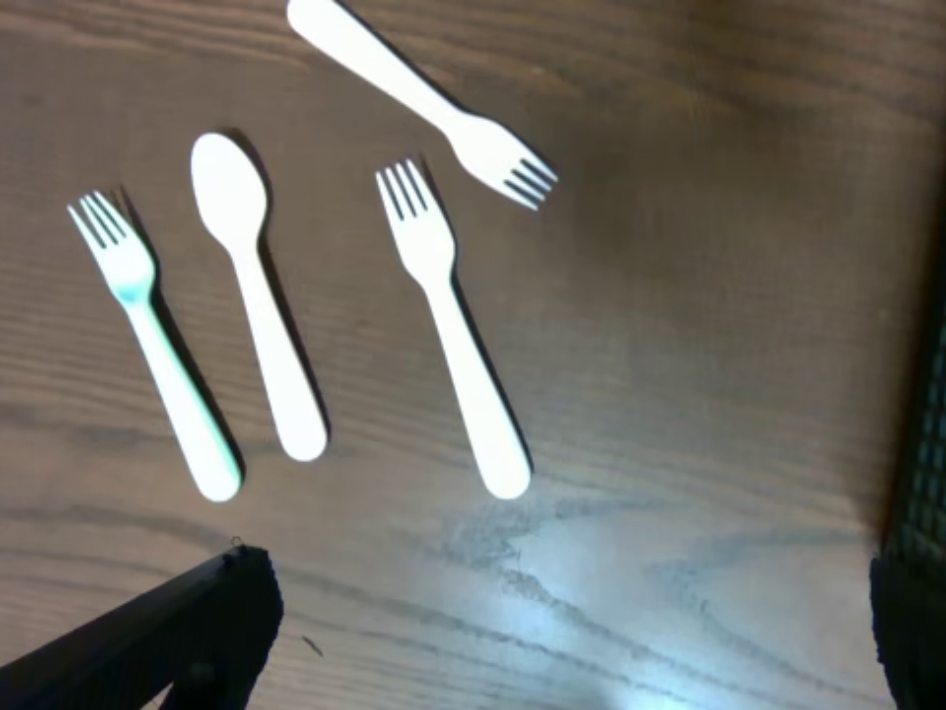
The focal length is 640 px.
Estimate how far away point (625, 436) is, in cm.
29.7
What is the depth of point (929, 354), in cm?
27.9
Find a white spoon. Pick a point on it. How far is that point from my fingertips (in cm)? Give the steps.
Where the fingertips would meet: at (559, 582), depth ≈ 9.5 cm
White spoon: at (231, 194), depth ≈ 31.0 cm
Ahead = object depth − fingertip depth = 31.0 − 9.5 = 21.5 cm
Right of the fingertips ≈ -16.2 cm
Down from the fingertips ≈ -11.2 cm
Distance = √(ahead² + right² + down²) = √(21.5² + (-16.2)² + (-11.2)²) = 29.2 cm
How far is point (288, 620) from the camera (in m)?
0.312
